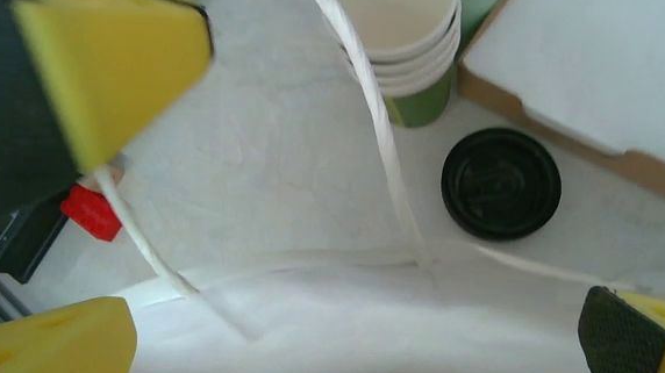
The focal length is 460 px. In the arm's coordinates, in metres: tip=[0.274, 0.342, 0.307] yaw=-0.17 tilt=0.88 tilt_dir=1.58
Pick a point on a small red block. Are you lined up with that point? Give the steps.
Small red block: pixel (91, 212)
Going straight down, the gripper lands at: (440, 335)
Offset right in the picture ≈ -0.332 m
Offset up in the picture ≈ 0.116 m
Picture right, in the arm's axes = (cos(yaw), sin(yaw)) = (cos(-0.17), sin(-0.17)) = (0.986, -0.169)
Picture up, in the arm's axes = (-sin(yaw), cos(yaw)) = (0.169, 0.986)
Move = offset right * picture right + offset up * picture up = -0.332 * (0.986, -0.169) + 0.116 * (0.169, 0.986) = (-0.308, 0.170) m
Target = tip + move = (0.274, 0.342) + (-0.308, 0.170) = (-0.034, 0.512) m
Length of the move = sqrt((-0.308)^2 + 0.170^2) = 0.352 m
Lined up (within 0.02 m)? 0.352 >= 0.02, so no
